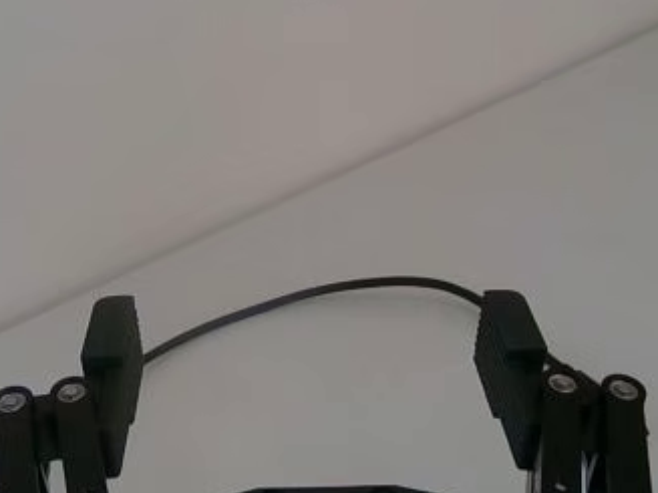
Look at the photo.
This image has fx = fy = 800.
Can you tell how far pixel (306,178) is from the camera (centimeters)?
54.5
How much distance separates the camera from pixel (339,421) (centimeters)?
32.7
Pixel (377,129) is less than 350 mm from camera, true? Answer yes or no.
no
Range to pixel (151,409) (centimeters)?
35.3
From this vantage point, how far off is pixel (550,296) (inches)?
14.8
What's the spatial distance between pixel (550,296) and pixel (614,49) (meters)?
0.363
